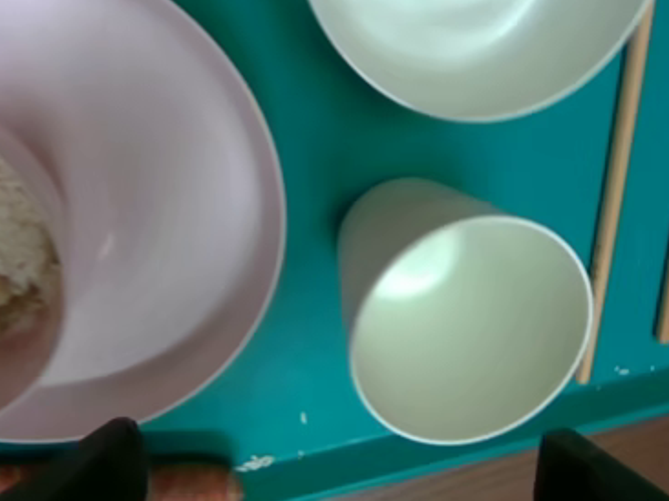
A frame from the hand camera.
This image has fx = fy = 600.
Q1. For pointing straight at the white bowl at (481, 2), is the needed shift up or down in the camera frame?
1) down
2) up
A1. 2

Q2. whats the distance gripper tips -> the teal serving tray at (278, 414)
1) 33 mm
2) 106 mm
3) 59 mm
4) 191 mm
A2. 4

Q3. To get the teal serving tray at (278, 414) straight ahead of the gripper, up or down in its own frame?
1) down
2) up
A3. 1

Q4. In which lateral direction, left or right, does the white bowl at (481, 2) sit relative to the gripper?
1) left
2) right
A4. 2

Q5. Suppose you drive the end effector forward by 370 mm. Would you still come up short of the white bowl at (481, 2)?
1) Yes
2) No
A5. 2

